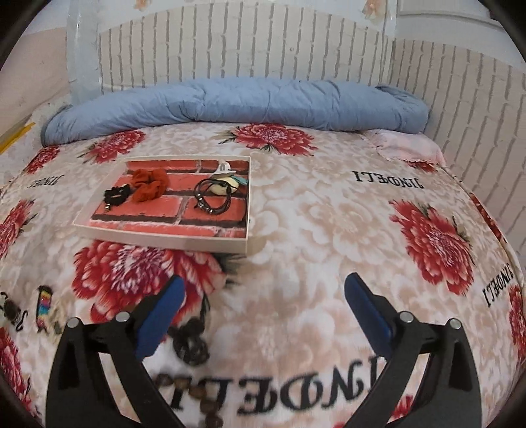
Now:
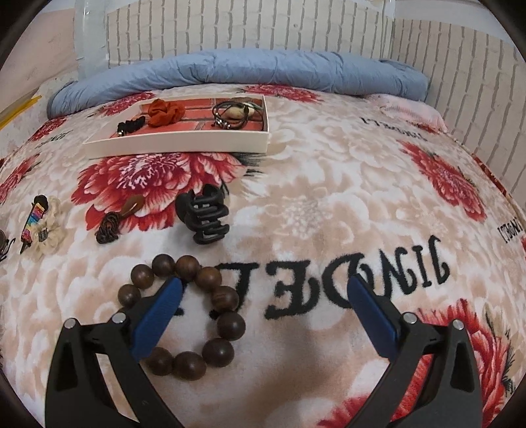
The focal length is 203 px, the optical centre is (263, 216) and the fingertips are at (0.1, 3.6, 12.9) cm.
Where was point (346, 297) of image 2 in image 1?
[297, 404]
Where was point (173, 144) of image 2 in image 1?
[156, 244]
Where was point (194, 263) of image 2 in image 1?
[187, 382]
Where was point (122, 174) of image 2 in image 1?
[114, 272]
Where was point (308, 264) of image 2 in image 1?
[271, 380]
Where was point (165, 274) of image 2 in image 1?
[167, 386]
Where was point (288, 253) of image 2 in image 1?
[256, 371]
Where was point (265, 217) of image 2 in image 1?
[240, 337]
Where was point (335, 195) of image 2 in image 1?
[305, 314]
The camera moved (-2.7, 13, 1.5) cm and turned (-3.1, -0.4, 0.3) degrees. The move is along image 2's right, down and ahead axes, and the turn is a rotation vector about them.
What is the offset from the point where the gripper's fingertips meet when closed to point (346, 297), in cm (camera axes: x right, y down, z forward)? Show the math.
Same point in image 1: (297, 404)
Lens distortion: too large to triangulate
Estimated depth ≈ 13.9 cm
Right of the camera ≈ 6.4 cm
Down from the camera ≈ 6.3 cm
Offset = (right, down, depth) − fingertips = (6.4, 6.3, 13.9) − (0.1, 3.6, 12.9) = (6.3, 2.7, 1.0) cm
If I closed now, would that point be between the fingertips? no
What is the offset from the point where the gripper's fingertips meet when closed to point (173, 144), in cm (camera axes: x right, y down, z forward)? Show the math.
Same point in image 1: (156, 244)
Lens distortion: too large to triangulate
Estimated depth ≈ 26.0 cm
Right of the camera ≈ -13.0 cm
Down from the camera ≈ -10.4 cm
Offset = (right, down, depth) − fingertips = (-13.0, -10.4, 26.0) − (0.1, 3.6, 12.9) = (-13.1, -14.0, 13.1) cm
If I closed now, would that point be between the fingertips? no
